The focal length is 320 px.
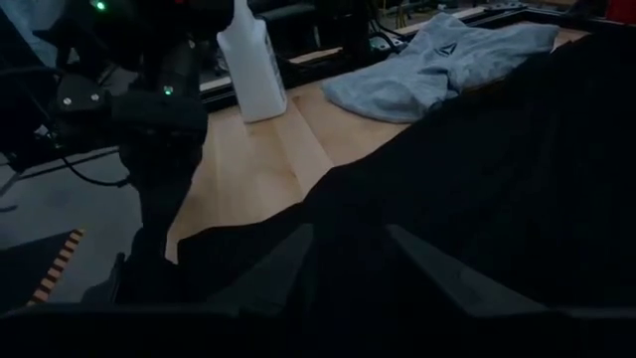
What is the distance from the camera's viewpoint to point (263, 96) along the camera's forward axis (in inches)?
19.15

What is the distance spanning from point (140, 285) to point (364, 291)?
17.1 centimetres

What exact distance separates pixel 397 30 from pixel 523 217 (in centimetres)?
51.2

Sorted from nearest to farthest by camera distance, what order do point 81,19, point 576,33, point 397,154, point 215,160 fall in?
point 81,19 < point 397,154 < point 215,160 < point 576,33

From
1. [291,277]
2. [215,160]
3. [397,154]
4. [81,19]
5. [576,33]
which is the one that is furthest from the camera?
[576,33]

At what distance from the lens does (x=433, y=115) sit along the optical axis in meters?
0.400

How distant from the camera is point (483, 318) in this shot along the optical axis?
0.177 feet

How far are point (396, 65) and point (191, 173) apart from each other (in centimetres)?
36.9

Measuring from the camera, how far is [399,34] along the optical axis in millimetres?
618

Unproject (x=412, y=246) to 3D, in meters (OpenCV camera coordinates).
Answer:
(0.025, 0.017, 0.086)

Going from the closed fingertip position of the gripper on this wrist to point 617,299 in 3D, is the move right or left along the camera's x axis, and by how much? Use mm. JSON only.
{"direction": "right", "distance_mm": 174}

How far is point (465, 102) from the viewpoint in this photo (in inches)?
16.12

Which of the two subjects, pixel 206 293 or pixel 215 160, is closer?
pixel 206 293

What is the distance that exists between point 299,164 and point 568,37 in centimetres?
53.3

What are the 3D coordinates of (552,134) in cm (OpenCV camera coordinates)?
(24.0, -4.7, 32.8)

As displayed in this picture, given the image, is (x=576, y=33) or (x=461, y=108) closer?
(x=461, y=108)

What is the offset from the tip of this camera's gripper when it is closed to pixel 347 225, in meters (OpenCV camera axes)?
(0.015, 0.021, 0.180)

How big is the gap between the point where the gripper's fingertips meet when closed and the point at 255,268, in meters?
0.044

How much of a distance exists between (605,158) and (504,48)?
0.853 ft

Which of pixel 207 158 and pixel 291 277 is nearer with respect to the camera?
pixel 291 277

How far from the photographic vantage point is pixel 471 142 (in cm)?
34.8

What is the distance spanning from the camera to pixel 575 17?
1.863ft

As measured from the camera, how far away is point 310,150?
41.3 cm

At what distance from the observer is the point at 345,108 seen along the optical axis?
1.570 feet

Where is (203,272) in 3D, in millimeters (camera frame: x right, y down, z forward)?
(-98, 79, 274)

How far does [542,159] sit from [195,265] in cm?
33.5

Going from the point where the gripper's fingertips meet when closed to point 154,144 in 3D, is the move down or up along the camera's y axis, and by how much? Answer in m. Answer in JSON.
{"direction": "up", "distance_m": 0.047}
